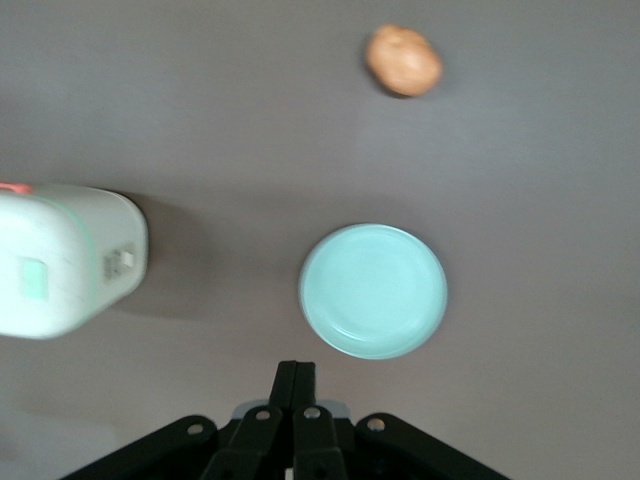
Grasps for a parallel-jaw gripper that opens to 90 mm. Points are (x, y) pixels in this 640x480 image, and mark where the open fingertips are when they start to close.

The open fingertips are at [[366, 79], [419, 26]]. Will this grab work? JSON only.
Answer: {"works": true}

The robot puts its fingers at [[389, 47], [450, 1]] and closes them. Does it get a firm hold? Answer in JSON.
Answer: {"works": false, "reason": "finger_hits_object"}

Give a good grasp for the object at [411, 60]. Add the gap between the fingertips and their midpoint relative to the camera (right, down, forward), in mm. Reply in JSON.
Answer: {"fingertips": [[376, 88], [428, 38]], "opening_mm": 85, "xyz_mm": [97, -221, 478]}

